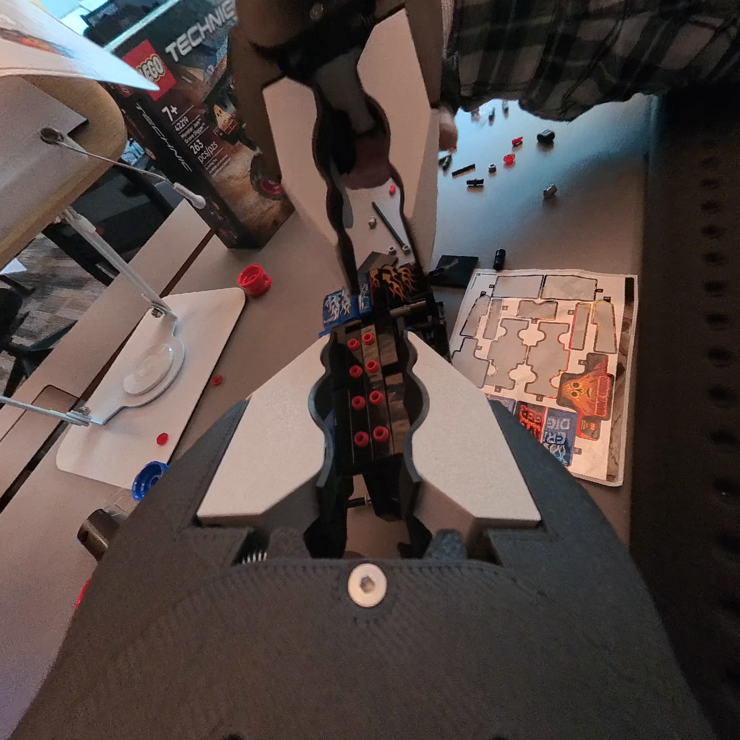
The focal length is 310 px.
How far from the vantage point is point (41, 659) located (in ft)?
0.723

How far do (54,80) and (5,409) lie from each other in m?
0.419

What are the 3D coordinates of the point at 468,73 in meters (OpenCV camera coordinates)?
(0.069, -0.209, 0.218)

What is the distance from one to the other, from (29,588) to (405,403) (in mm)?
366

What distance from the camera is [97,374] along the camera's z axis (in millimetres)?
383

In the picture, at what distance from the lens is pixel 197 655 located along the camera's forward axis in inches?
1.66

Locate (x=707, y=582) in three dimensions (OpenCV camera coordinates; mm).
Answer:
(128, 80, 118)

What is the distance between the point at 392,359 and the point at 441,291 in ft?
0.480

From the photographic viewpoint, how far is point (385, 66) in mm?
130

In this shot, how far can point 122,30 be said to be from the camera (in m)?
1.914

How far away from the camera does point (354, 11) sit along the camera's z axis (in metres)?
0.131

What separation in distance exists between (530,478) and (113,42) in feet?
1.361

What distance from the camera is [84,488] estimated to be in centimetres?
29.1

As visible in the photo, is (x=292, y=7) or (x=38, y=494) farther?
(x=38, y=494)

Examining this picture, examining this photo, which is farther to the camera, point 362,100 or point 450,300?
point 450,300

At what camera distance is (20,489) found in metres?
0.323

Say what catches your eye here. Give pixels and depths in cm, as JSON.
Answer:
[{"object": "sticker sheet", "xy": [552, 360], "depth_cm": 19.9}, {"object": "dark perforated mat", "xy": [692, 360], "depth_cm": 15.5}]
